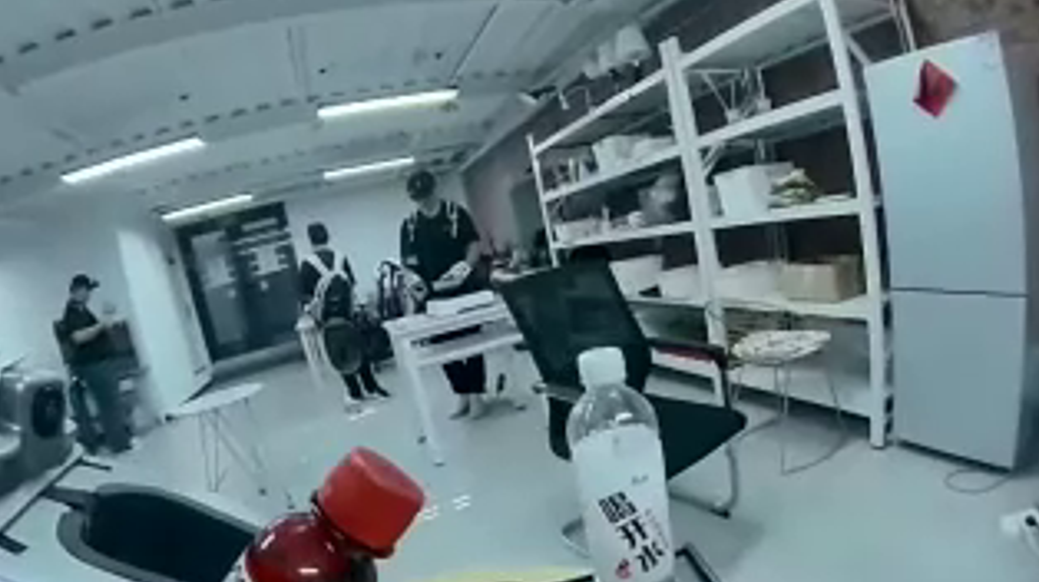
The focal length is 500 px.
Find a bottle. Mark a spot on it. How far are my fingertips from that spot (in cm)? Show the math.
Where the fingertips would meet: at (491, 577), depth ≈ 10.7 cm
Bottle: at (617, 451), depth ≈ 32.1 cm
Forward = object depth - fingertip depth = 32.1 - 10.7 = 21.4 cm
Right of the fingertips ≈ 6.9 cm
Down from the fingertips ≈ 1.8 cm
Straight-line distance = √(forward² + right² + down²) = √(21.4² + 6.9² + 1.8²) = 22.6 cm
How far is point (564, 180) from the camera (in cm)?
418.6
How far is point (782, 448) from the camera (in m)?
2.047
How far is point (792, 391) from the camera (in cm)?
222.6
